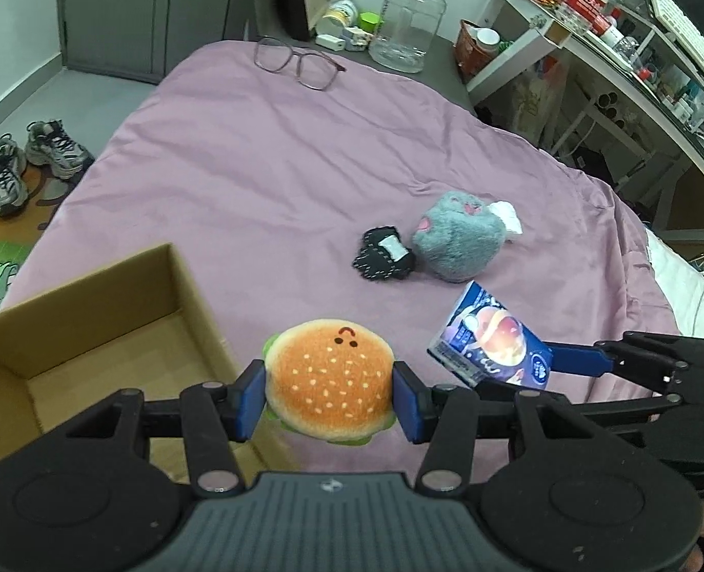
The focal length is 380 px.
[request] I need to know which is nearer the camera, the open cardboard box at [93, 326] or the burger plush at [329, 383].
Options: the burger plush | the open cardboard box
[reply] the burger plush
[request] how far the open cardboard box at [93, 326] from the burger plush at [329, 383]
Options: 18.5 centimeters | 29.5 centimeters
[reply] 18.5 centimeters
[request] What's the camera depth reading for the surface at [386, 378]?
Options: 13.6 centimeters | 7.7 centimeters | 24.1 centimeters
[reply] 13.6 centimeters
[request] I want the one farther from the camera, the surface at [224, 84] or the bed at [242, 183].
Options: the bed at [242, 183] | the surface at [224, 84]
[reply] the surface at [224, 84]
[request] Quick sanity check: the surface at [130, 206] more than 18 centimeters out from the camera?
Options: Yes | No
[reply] Yes
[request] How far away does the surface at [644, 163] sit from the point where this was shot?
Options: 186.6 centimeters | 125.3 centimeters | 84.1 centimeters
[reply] 84.1 centimeters
